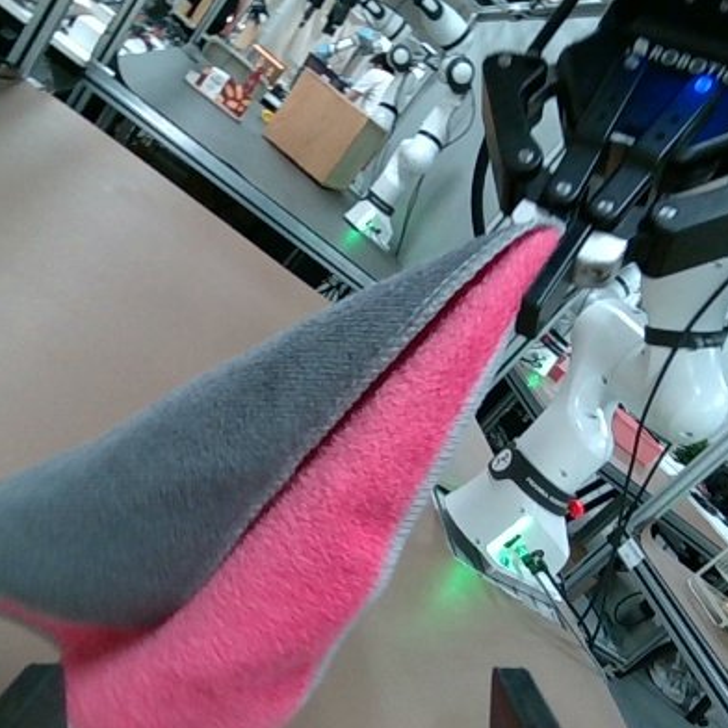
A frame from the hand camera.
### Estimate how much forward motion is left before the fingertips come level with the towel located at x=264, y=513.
Roughly 50 millimeters.

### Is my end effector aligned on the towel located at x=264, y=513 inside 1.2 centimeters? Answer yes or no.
no

